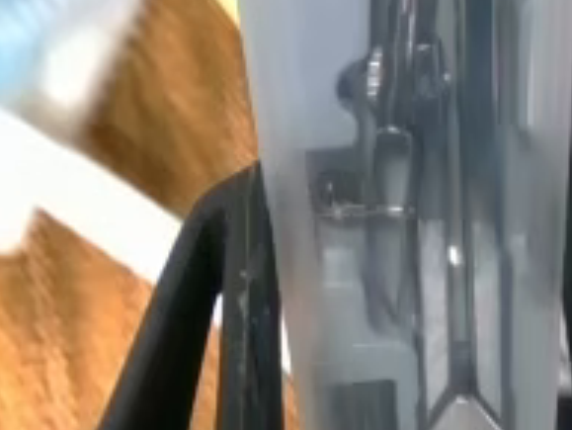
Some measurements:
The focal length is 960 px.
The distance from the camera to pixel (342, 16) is 10.4 centimetres.
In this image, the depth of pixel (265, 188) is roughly 11.6 centimetres.
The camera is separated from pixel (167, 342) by 9.7 centimetres.
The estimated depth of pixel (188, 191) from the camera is 25.7 centimetres.
